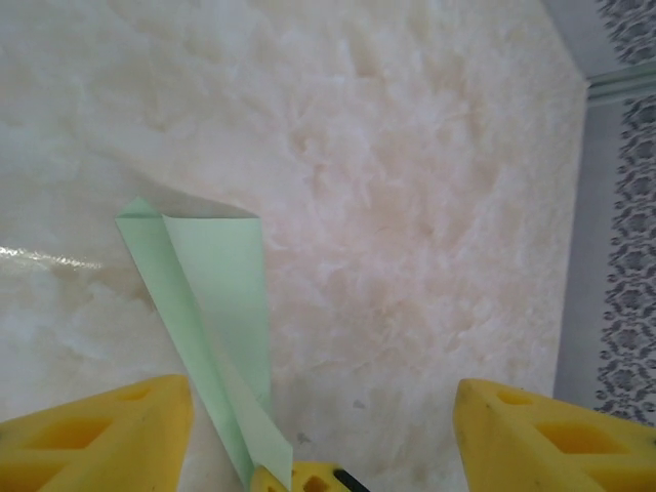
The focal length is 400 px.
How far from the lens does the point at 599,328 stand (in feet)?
2.002

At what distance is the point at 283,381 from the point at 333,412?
0.054 m

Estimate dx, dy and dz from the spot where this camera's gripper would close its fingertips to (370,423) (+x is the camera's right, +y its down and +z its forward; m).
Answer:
(0.036, 0.096, 0.207)

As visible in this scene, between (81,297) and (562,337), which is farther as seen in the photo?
(562,337)

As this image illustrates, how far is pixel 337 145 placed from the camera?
0.267 m

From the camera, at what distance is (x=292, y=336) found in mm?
247

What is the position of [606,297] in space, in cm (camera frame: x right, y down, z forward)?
(43.9, 7.4, 61.4)

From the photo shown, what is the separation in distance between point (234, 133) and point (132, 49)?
0.059 meters

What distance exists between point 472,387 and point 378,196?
0.732 ft

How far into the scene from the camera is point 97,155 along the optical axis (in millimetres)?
171

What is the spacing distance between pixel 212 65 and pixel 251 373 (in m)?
0.166

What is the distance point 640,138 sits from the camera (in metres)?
0.625

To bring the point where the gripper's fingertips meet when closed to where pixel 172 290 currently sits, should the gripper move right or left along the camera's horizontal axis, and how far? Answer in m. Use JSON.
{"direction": "left", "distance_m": 0.073}

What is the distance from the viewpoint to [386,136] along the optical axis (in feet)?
0.987

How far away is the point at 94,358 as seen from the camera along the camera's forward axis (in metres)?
0.173

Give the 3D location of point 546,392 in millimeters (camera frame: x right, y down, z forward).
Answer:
(316, 200, 560)

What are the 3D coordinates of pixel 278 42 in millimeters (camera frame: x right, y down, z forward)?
(-25, -119, 231)

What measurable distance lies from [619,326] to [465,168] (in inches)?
16.68

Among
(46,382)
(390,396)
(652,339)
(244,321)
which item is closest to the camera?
(46,382)

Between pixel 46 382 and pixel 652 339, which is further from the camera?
pixel 652 339

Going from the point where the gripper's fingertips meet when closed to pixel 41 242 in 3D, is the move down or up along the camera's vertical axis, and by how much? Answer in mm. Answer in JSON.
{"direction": "up", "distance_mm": 37}

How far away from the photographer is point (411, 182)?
324 millimetres

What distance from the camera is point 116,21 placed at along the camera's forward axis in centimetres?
17.3

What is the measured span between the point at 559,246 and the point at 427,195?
343 mm

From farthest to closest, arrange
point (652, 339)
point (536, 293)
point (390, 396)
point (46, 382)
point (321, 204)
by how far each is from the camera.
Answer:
point (652, 339) → point (536, 293) → point (390, 396) → point (321, 204) → point (46, 382)

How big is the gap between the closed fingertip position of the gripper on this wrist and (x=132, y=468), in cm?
4.2
